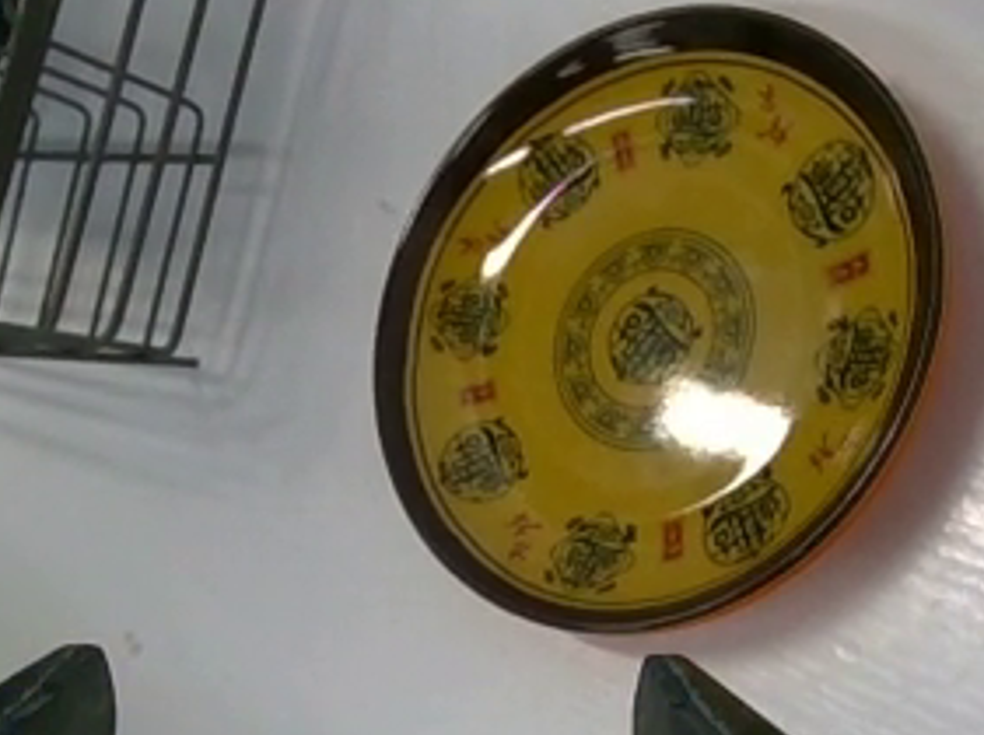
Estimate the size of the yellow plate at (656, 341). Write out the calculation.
True size ≈ 14.8 cm
Edge pixels: (515, 612), (807, 29)
Size in the image = √((807 - 515)² + (612 - 29)²) = 652 px
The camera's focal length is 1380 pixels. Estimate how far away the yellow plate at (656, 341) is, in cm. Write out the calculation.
Depth = focal length · true size / size in the image = 1380 · 14.8 / 652 = 31.3 cm
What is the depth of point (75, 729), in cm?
13.7
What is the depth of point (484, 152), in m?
0.362
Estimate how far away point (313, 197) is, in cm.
42.7
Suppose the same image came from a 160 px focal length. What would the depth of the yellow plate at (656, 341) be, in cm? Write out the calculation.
Depth = focal length · true size / size in the image = 160 · 14.8 / 652 = 3.6 cm
